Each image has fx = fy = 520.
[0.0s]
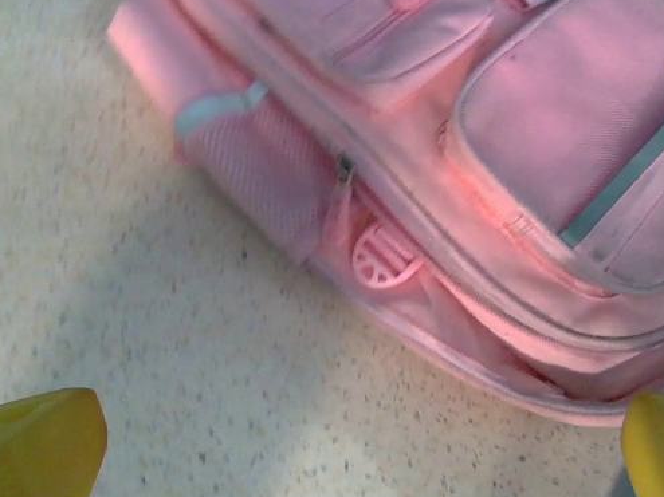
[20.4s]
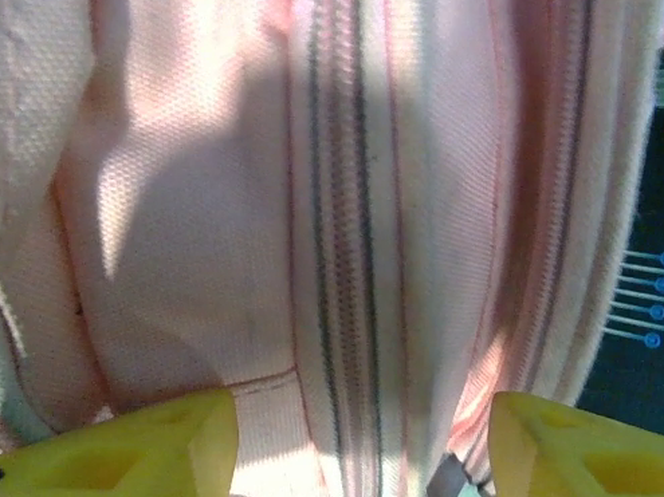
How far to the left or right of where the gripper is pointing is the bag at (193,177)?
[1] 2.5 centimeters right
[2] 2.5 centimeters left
2
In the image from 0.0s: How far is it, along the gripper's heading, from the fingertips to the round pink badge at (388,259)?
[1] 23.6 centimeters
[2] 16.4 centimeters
2
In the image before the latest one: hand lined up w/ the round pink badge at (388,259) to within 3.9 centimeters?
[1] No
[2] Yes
1
